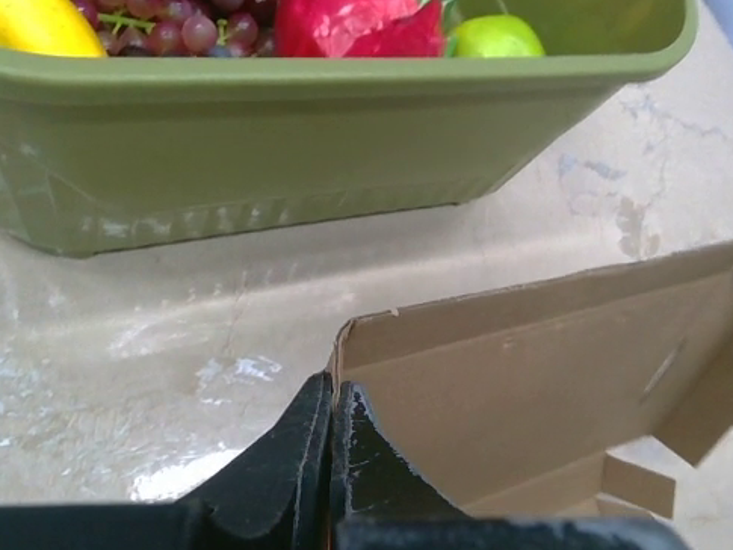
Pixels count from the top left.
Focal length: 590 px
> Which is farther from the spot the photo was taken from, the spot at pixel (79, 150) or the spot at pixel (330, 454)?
spot at pixel (79, 150)
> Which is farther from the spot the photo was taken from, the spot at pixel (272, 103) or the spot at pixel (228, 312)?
spot at pixel (228, 312)
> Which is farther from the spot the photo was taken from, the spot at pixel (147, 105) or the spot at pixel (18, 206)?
spot at pixel (18, 206)
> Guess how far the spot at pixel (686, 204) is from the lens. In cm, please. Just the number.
51.2
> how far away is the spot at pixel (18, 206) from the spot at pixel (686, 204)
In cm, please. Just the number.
50.2
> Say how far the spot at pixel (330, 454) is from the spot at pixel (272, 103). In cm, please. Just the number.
14.8
